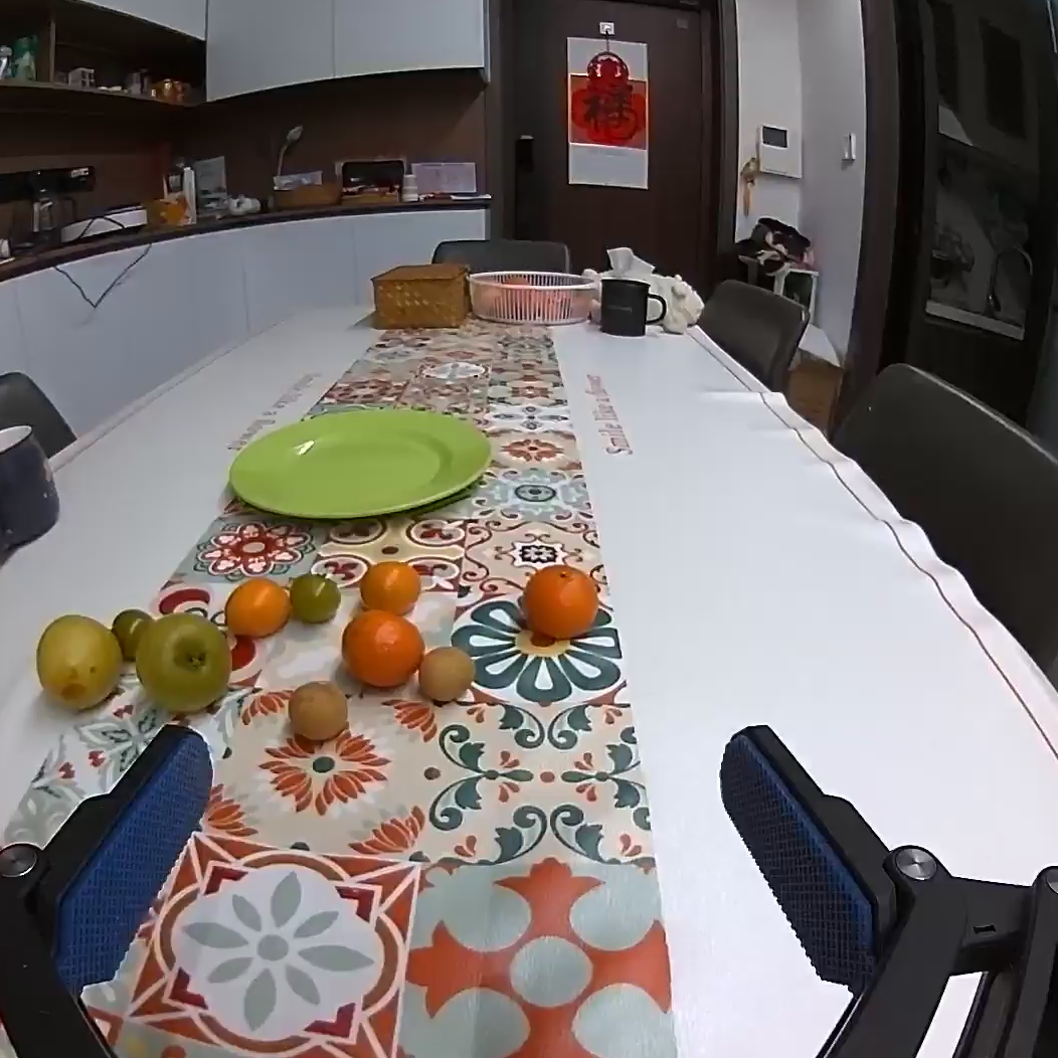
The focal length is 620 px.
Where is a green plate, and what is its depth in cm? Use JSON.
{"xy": [348, 463], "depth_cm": 52.4}
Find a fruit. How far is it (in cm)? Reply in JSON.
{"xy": [80, 658], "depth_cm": 26.0}
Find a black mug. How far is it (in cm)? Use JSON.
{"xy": [7, 485], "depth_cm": 39.6}
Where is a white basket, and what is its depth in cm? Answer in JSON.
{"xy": [499, 295], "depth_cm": 106.4}
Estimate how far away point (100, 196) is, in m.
1.597
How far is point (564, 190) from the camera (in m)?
2.181
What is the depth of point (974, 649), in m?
0.298
